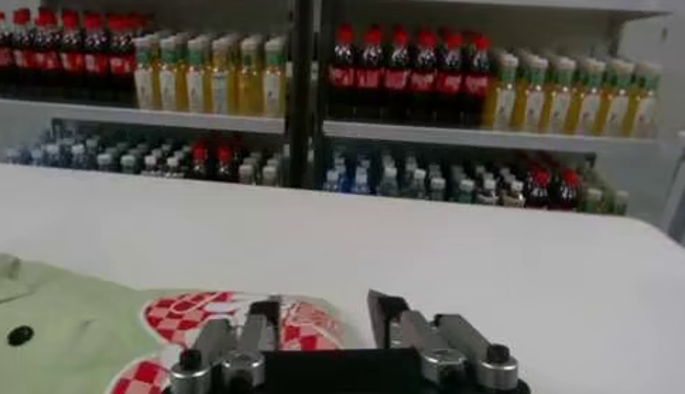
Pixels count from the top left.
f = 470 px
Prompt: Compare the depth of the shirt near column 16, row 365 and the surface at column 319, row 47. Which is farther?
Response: the surface at column 319, row 47

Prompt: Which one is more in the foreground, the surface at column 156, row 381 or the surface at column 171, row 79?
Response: the surface at column 156, row 381

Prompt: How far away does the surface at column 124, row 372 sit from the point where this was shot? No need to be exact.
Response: Somewhere near 1 foot.

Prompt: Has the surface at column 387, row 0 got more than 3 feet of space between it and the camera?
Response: Yes.

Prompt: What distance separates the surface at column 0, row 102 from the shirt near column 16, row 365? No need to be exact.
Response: That's roughly 4 feet.

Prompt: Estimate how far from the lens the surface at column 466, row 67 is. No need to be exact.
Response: That's 4 feet.

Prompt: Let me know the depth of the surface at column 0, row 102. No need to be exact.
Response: 4 feet, roughly.

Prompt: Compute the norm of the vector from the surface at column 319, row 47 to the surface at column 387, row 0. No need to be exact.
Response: The distance is about 1 foot.

